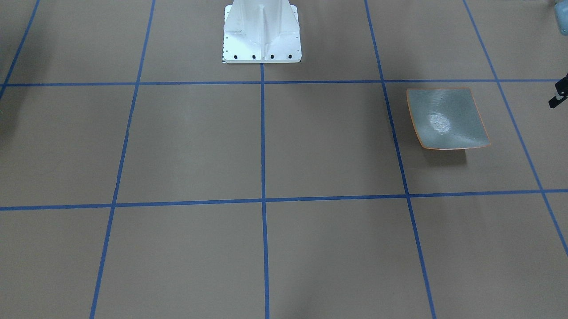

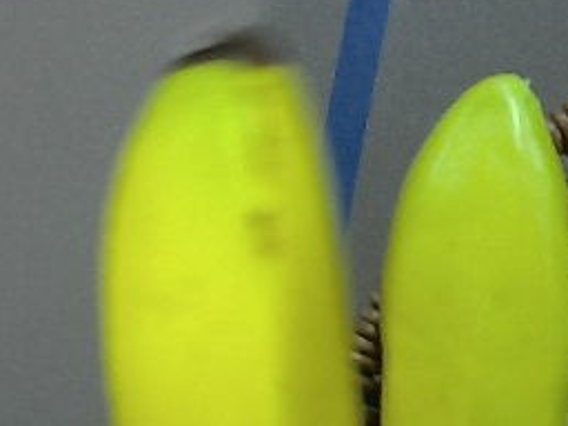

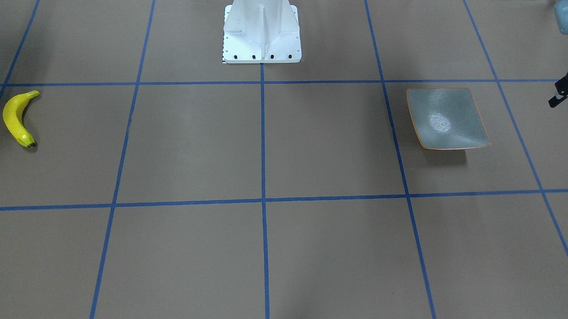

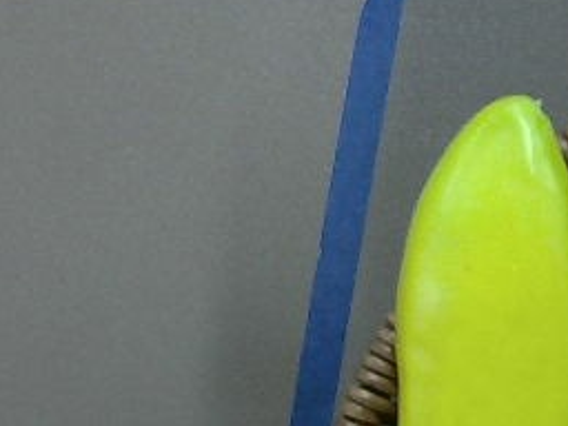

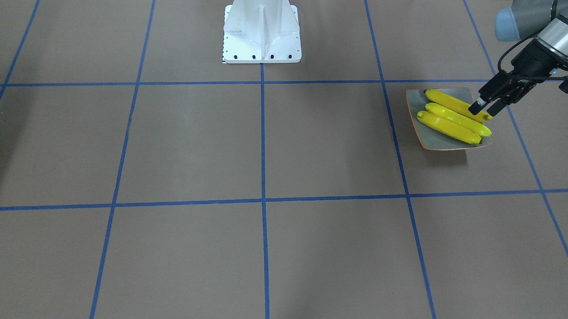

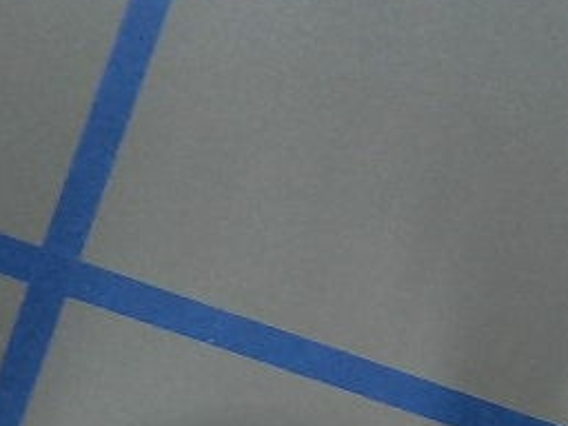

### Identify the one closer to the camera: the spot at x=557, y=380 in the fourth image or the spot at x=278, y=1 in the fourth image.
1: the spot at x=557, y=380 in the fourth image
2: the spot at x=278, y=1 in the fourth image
1

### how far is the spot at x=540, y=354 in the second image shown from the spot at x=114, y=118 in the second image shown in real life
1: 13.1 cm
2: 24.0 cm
1

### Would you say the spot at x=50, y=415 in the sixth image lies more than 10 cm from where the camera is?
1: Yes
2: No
1

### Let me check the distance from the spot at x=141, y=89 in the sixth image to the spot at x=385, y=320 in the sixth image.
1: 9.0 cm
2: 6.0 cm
1

